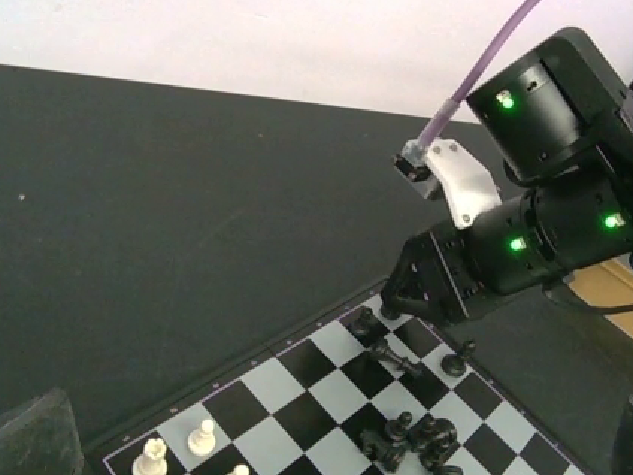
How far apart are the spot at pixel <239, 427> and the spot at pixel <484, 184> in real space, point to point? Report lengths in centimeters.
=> I get 22.5 cm.
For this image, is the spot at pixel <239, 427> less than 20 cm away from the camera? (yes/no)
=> no
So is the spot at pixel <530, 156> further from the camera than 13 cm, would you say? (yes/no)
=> yes
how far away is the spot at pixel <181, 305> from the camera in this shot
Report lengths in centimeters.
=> Roughly 43.2 cm.
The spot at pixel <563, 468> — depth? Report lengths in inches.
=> I'd estimate 16.2 in.
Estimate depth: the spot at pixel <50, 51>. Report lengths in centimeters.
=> I'd estimate 61.8 cm.
